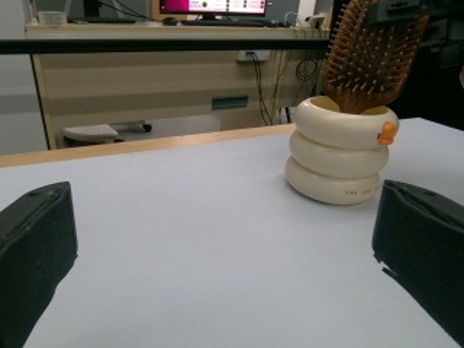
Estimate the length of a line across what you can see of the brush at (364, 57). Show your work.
Real size ~ 7.9 cm
Opposite edges: (330, 48), (408, 70)
Size in the image = sqrt((408 - 330)**2 + (70 - 48)**2) = 81 px
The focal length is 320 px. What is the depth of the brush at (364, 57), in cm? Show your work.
Distance from the camera = focal length * real size / size in the image = 320 * 7.9 / 81 = 31.2 cm
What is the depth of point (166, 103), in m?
1.547
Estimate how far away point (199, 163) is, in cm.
42.8
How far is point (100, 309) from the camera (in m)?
0.213
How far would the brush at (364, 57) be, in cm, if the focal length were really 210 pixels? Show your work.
Distance from the camera = focal length * real size / size in the image = 210 * 7.9 / 81 = 20.5 cm
